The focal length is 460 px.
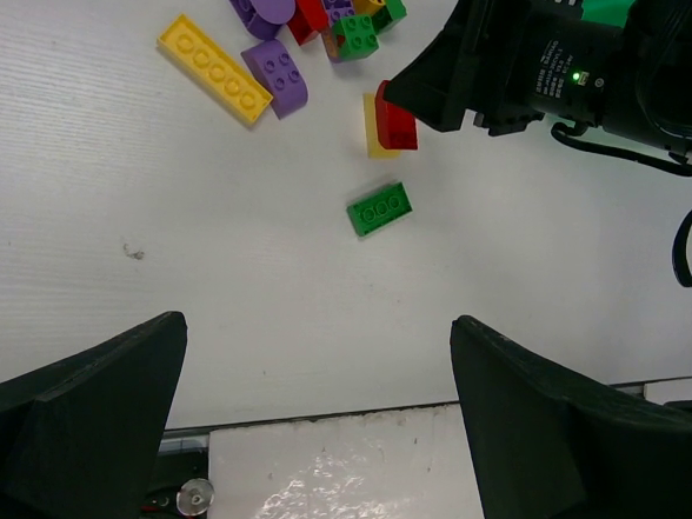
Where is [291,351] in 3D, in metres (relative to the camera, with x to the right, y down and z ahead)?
(-0.049, 0.082, 0.406)

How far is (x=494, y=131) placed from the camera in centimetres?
31.3

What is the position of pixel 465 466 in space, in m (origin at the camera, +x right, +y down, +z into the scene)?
(0.129, 0.224, 0.493)

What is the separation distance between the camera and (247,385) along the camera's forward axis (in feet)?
1.269

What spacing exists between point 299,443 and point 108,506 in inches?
12.93

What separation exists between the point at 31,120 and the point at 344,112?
0.255 meters

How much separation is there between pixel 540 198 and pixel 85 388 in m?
0.563

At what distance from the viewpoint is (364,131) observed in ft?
1.469

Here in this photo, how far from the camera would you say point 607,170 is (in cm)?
62.6

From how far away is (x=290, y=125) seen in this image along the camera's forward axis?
1.350ft

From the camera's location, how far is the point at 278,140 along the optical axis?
406 mm

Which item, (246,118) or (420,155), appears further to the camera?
(420,155)

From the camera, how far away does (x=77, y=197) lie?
33.1cm

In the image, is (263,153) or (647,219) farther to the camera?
(647,219)

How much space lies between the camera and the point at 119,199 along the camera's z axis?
1.129ft

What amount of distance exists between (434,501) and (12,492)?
481 millimetres

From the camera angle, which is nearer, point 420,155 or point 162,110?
point 162,110
